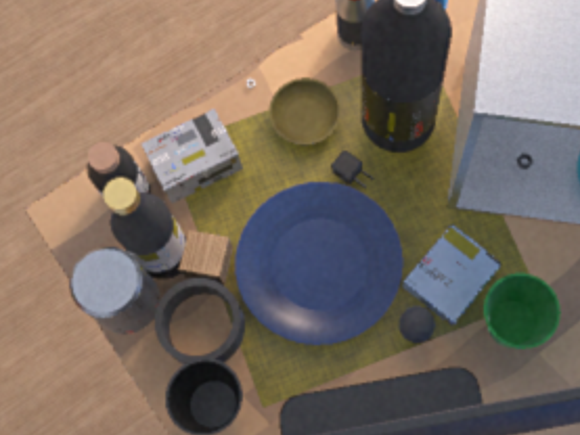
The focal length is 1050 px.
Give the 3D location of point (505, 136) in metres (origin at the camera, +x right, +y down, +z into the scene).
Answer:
(0.250, -0.094, 1.205)

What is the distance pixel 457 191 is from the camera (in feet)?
3.700

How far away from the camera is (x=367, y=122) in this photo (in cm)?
118.1

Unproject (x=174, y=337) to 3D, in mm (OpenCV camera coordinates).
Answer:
(-127, 133, 1177)

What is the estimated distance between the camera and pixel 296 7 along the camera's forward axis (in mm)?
1996

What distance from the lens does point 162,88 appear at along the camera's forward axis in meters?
1.967

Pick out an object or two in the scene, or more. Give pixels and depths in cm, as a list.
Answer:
- cup (522,312): 115.4 cm

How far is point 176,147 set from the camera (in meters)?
1.181

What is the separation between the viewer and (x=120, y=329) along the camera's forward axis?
45.16 inches

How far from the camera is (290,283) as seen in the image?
3.873 feet

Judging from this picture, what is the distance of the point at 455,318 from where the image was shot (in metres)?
1.134
